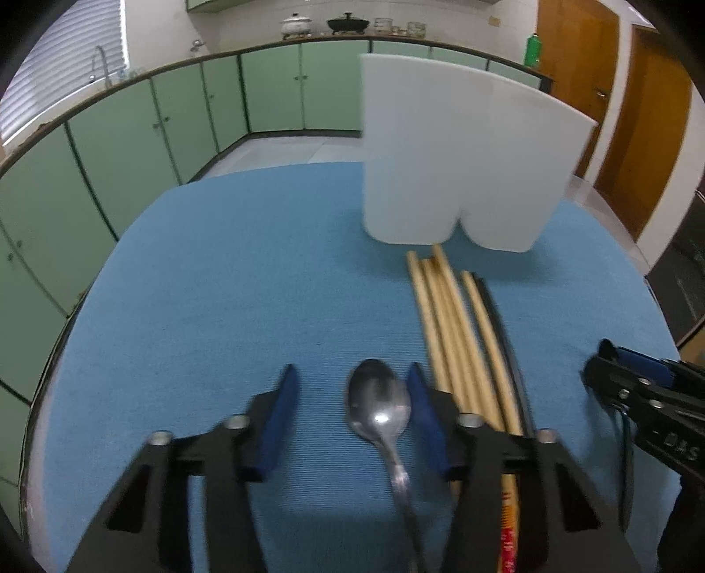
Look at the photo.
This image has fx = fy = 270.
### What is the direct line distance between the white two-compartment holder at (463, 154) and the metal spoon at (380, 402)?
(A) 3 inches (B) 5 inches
(B)

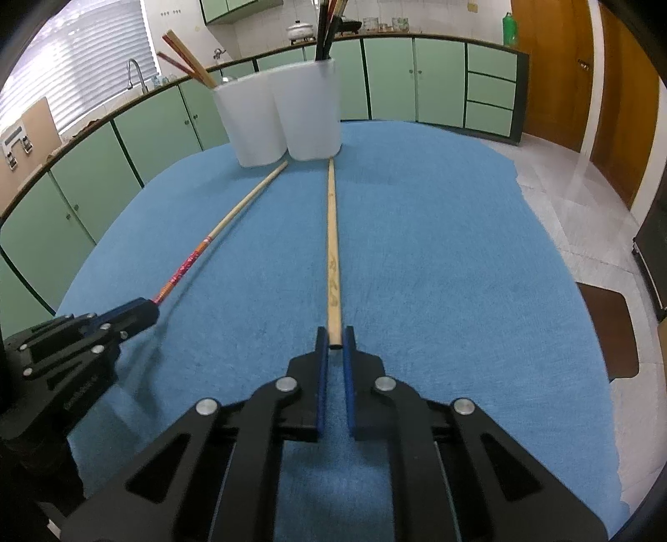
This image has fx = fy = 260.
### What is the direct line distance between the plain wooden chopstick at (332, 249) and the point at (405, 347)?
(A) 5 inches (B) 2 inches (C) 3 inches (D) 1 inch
(C)

